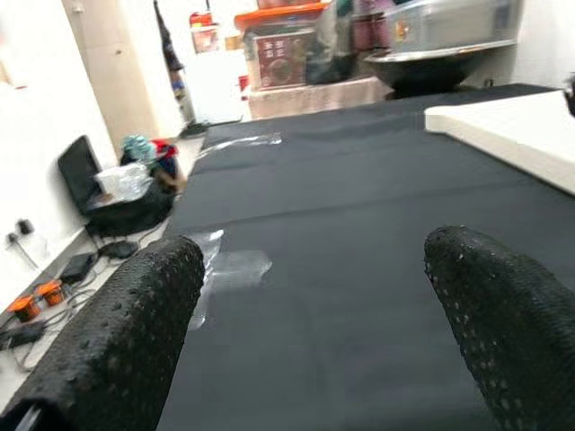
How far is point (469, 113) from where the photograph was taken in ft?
1.987

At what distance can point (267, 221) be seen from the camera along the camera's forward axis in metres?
0.410

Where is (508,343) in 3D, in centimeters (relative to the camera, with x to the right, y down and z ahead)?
(4.1, 2.4, 6.8)

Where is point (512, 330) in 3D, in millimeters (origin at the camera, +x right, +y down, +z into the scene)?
(41, 21, 67)

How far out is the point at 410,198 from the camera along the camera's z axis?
0.429m

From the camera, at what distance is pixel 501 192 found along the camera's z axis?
16.44 inches

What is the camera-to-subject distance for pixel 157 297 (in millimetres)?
72

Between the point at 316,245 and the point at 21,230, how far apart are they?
1447mm

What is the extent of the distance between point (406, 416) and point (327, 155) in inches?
18.32

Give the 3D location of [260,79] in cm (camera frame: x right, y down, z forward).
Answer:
(-11.2, -48.3, 129.6)

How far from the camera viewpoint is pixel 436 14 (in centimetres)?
91.6

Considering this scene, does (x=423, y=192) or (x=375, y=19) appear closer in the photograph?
(x=423, y=192)

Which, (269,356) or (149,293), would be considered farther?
(269,356)

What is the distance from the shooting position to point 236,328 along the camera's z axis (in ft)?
0.847

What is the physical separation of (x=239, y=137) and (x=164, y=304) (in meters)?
0.712

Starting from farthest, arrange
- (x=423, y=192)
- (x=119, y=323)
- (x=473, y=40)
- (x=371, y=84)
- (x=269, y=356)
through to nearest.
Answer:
(x=371, y=84) → (x=473, y=40) → (x=423, y=192) → (x=269, y=356) → (x=119, y=323)

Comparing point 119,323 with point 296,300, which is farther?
point 296,300

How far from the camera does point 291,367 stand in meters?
0.221

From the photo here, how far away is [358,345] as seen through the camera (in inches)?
9.14

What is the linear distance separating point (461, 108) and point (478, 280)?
2.148ft

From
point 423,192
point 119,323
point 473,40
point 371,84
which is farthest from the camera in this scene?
point 371,84

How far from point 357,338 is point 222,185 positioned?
1.135 feet

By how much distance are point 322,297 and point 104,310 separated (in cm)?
23.0
